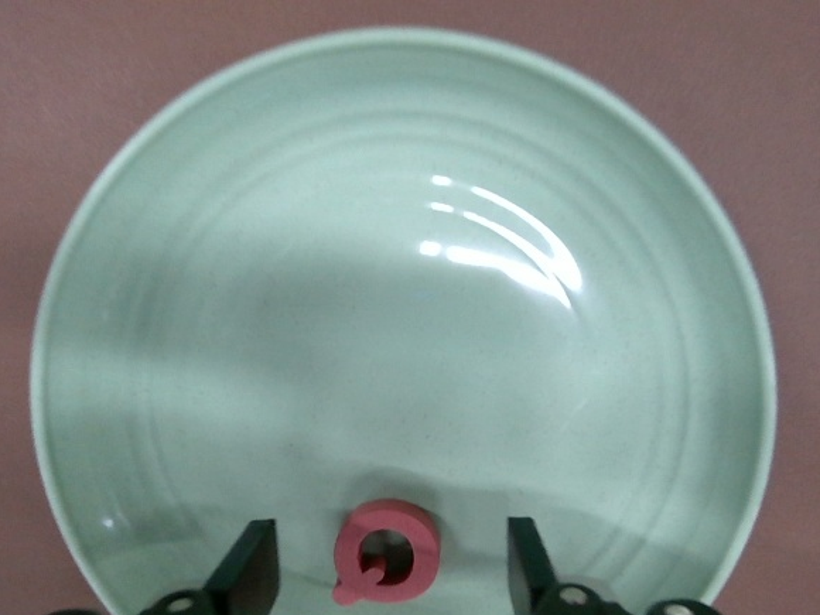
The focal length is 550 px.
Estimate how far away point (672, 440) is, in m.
0.157
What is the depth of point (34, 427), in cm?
14.8
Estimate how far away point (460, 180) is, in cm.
15.4
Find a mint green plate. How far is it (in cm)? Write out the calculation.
Location: (397, 212)
Edge pixels: (33, 354), (772, 354)
Size in pixels = 772 - 33 = 739 px
True size: about 19.2 cm
Depth = focal length * true size / size in pixels = 550 * 19.2 / 739 = 14.3 cm
